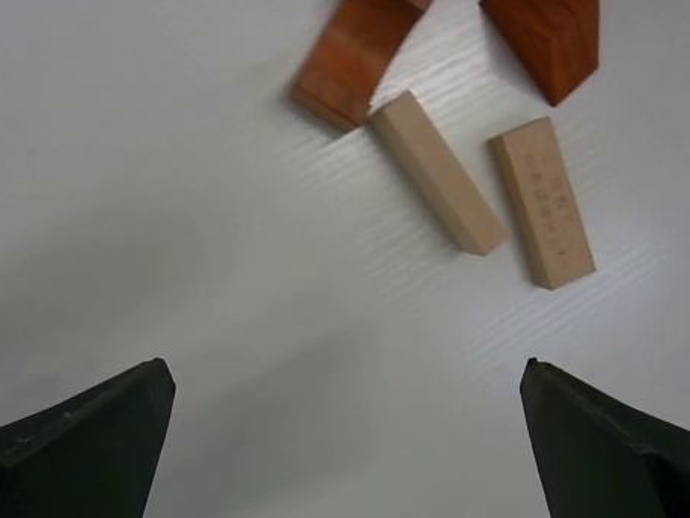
- Is the left half of the image free of the reddish-brown cube near (546, 27)?
- Yes
- If the reddish-brown notched block near (362, 36) and the reddish-brown cube near (546, 27) were swept rightward together in the camera's view, which of the reddish-brown notched block near (362, 36) or the reddish-brown cube near (546, 27) would be at the back, liable to be bumped from behind?
- The reddish-brown notched block
